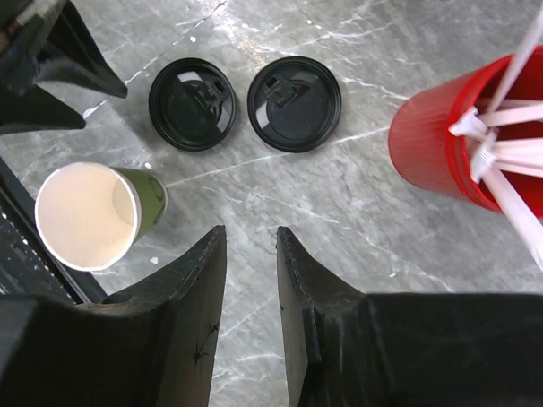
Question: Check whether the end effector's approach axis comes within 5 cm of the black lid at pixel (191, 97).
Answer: No.

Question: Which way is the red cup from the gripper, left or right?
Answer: Right.

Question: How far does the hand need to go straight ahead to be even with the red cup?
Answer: Approx. 10.7 cm.

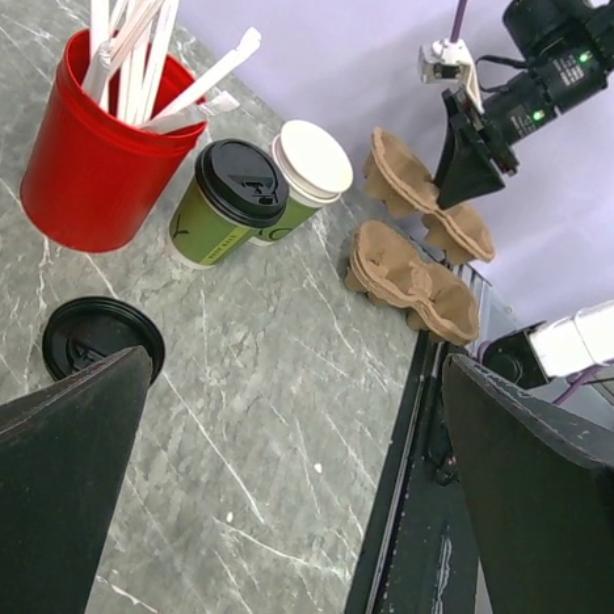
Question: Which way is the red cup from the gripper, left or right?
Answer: Left.

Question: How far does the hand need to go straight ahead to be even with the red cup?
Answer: Approx. 23.3 cm.

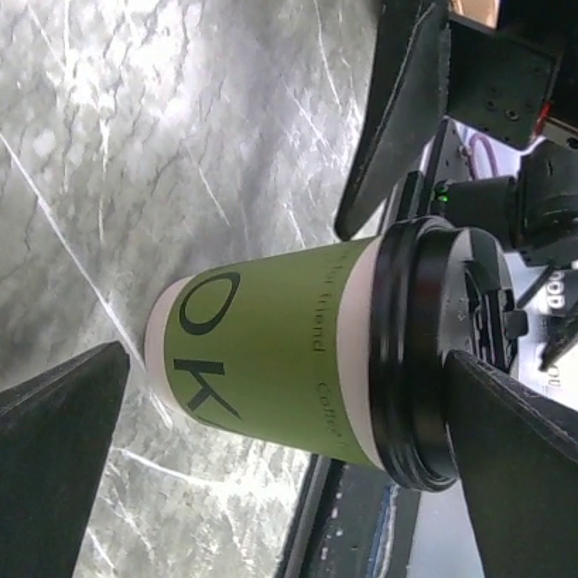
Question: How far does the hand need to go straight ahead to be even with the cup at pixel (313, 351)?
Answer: Approx. 0.8 cm.

